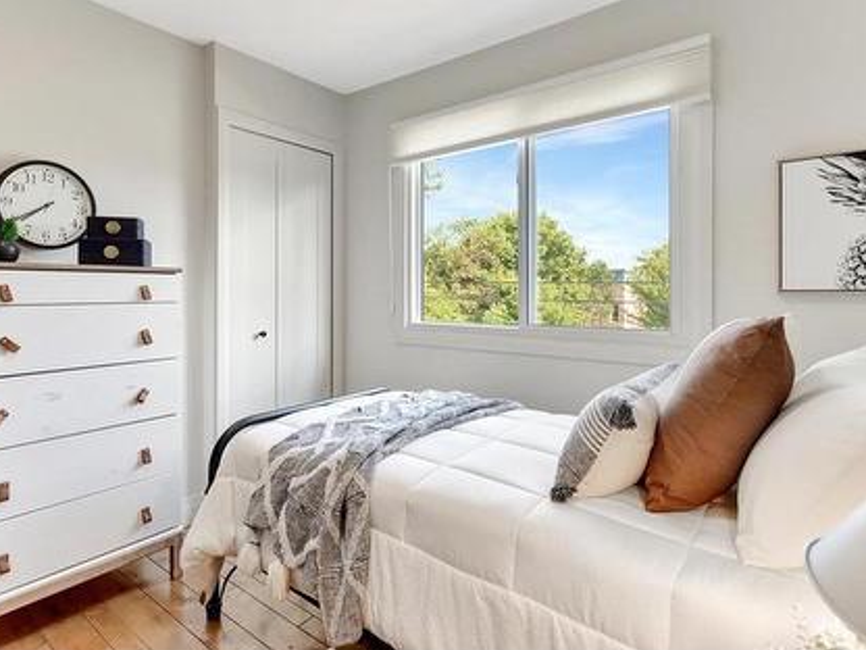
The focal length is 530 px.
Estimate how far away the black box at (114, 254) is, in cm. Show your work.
Edges: (77, 251), (151, 253)
Physical span ≈ 30.4 cm
Apparent span = √((151 − 77)² + (253 − 251)²) = 74 px
Distance from the camera = focal length × physical span / apparent span = 530 × 30.4 / 74 = 217.7 cm
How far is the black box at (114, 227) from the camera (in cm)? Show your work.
Edges: (85, 227), (144, 228)
Physical span ≈ 24.3 cm
Apparent span = √((144 − 85)² + (228 − 227)²) = 59 px
Distance from the camera = focal length × physical span / apparent span = 530 × 24.3 / 59 = 218.3 cm
